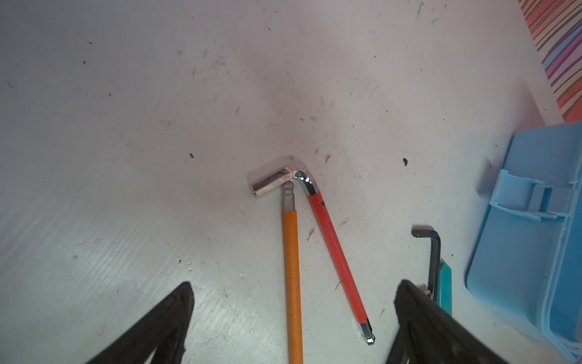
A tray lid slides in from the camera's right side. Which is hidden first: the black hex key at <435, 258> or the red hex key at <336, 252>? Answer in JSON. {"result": "the black hex key"}
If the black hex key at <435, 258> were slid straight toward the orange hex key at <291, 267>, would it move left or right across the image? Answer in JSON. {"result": "left"}
